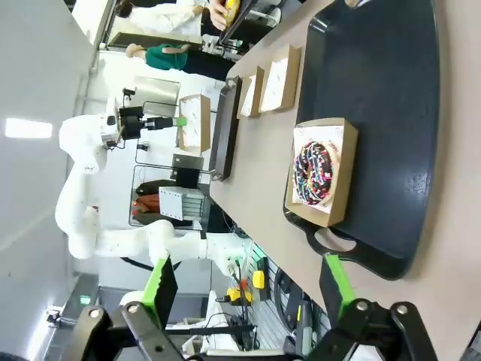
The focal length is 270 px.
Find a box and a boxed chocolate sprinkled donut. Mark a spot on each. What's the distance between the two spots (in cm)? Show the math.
Box: pixel (278, 94), depth: about 57.8 cm
Boxed chocolate sprinkled donut: pixel (325, 142), depth: about 37.5 cm
Gap across the image: about 14.6 cm
Depth gap = 57.8 - 37.5 = 20.3 cm
Distance = sqrt(gap across the image^2 + depth gap^2) = sqrt(14.6^2 + 20.3^2) = 25.0 cm
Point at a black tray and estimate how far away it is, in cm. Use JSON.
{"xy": [371, 62], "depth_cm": 32.1}
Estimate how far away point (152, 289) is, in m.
0.113
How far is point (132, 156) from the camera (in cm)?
438.7
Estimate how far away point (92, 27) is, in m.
3.660
